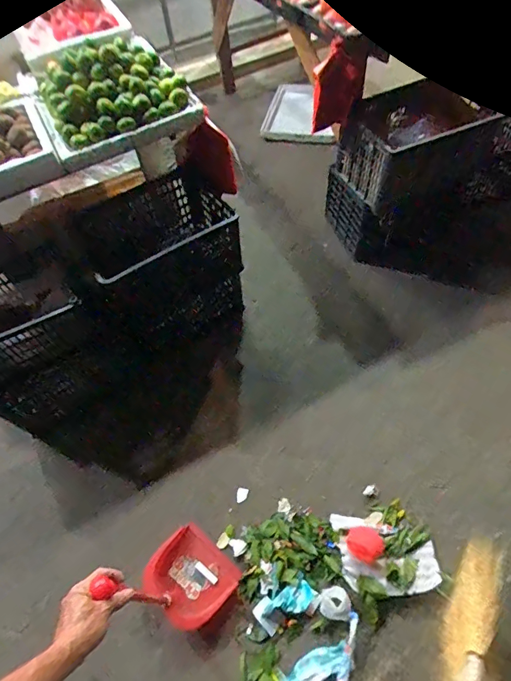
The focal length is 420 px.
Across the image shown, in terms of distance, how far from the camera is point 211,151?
1336 millimetres

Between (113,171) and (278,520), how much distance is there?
1.734 metres

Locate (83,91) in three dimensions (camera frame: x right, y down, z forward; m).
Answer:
(-0.463, -0.671, 1.124)

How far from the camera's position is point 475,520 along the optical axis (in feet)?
4.328

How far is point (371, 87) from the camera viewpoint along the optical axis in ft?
5.525

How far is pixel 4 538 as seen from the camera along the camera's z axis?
1.361 m

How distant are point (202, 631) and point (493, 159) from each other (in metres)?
2.037

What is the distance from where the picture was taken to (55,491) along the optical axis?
1.376 meters

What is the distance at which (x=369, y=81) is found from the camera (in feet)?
5.450

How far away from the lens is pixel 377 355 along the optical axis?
162.3 cm

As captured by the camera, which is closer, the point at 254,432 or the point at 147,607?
the point at 147,607

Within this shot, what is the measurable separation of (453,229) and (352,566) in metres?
1.373

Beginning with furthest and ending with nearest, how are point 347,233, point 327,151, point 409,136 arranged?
point 327,151 → point 347,233 → point 409,136

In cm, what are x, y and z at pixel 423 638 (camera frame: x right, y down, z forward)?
(47.4, 83.9, 117.4)

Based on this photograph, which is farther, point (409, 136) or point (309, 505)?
point (409, 136)

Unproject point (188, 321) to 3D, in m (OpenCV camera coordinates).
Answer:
(-0.244, -0.069, 1.518)

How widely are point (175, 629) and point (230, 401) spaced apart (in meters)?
0.730

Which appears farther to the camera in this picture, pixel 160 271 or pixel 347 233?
pixel 347 233

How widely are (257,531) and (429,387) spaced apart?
0.822m

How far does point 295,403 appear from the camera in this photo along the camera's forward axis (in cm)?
158.2

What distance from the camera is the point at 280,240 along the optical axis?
2145mm

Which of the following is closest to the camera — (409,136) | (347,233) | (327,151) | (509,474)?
(509,474)

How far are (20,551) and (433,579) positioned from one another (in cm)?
130.0
